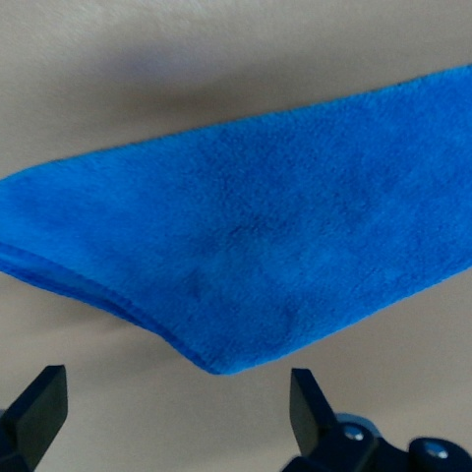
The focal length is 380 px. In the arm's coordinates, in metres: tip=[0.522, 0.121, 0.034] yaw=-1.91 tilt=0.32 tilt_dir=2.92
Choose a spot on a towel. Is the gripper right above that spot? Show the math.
Towel: pixel (245, 238)
Going straight down, the gripper lands at: (182, 344)
Offset right in the image ≈ 0.029 m
Offset up in the image ≈ 0.052 m
Image right, in the arm's axes = (cos(yaw), sin(yaw)) = (cos(-1.91), sin(-1.91)) = (-0.333, -0.943)
Image up, in the arm's axes = (-sin(yaw), cos(yaw)) = (0.943, -0.333)
Move = offset right × image right + offset up × image up = 0.029 × (-0.333, -0.943) + 0.052 × (0.943, -0.333) = (0.039, -0.045) m
Target = tip + move = (0.522, 0.121) + (0.039, -0.045) = (0.561, 0.076) m
Length of the move = √(0.039² + (-0.045)²) = 0.060 m
Lined up (within 0.02 m)? 0.060 ≥ 0.02, so no
